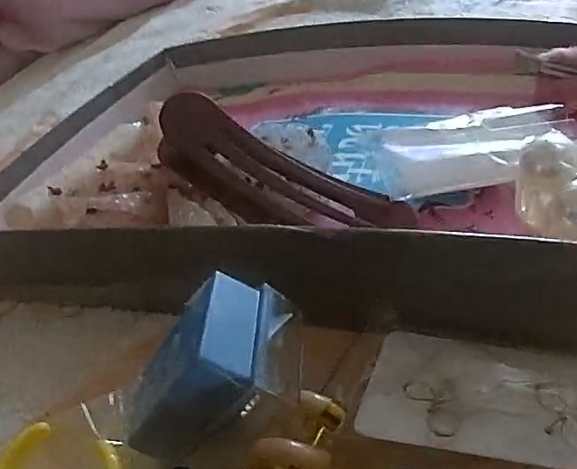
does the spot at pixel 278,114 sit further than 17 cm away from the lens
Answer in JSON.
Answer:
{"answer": true}
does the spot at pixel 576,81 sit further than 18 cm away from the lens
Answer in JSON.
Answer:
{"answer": true}
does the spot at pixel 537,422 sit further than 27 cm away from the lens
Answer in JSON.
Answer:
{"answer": false}
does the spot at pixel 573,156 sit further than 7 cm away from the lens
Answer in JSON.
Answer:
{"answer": true}
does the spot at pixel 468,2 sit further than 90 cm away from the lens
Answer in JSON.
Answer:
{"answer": false}
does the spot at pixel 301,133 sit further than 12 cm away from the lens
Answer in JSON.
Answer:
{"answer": true}
